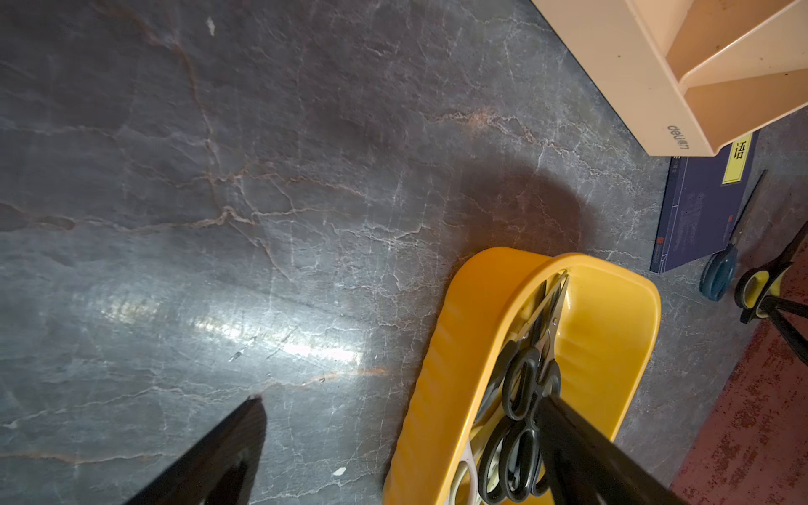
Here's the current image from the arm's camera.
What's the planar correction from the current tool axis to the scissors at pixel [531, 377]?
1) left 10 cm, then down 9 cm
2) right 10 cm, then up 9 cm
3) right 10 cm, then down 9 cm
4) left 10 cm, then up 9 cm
3) right 10 cm, then down 9 cm
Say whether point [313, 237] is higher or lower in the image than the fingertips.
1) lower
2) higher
2) higher
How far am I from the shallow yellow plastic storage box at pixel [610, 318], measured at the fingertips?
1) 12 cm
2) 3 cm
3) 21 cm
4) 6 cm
3) 21 cm
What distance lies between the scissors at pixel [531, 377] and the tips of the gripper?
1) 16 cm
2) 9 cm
1) 16 cm
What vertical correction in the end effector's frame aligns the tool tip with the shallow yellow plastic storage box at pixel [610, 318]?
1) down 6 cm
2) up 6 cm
1) down 6 cm
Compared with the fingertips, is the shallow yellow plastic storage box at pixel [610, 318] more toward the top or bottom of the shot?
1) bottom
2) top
2) top
